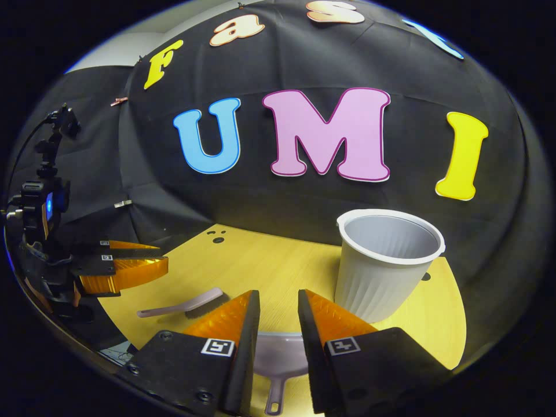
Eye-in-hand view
1. Compute the depth of the grey ribbed garbage bin seen at (386,260) in camera coordinates.
22.9 cm
2. In this picture, how far from the camera is the yellow desktop seen at (264,260)?
64.4 cm
3. Depth estimate for the spot at (267,98), please.
48.1 cm
4. Which is at less depth: the spot at (395,113) or the spot at (181,136)?
the spot at (395,113)
5. Judge whether the spot at (267,299) lies more than 86 cm away from the camera. (yes/no)
no
6. Could you tell me how far apart the grey ribbed garbage bin seen at (386,260) and the spot at (267,98) really are?
56.9 cm
7. From the camera, how far is the spot at (275,269)?
59.8 cm
